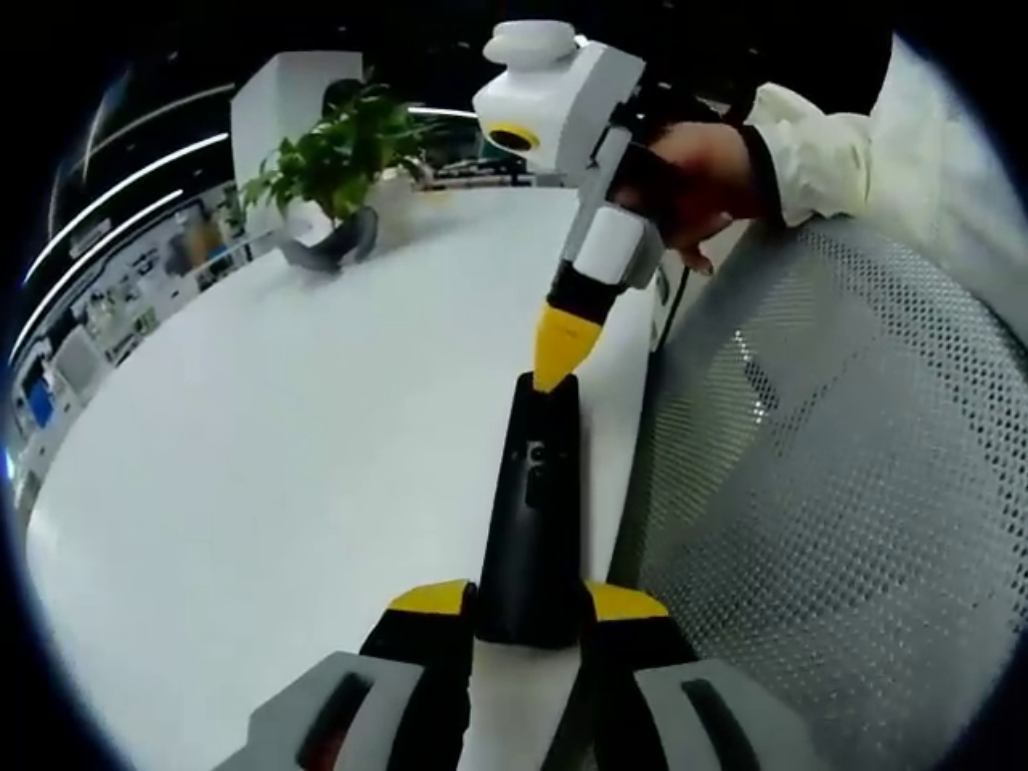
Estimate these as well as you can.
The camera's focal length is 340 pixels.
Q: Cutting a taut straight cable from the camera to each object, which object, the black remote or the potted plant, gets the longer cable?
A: The potted plant
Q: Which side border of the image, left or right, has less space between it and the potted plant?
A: Left
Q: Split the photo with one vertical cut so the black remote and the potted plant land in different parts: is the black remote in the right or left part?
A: Right
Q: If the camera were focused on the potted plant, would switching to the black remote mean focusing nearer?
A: Yes
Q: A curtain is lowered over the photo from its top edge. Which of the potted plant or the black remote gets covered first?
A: The potted plant
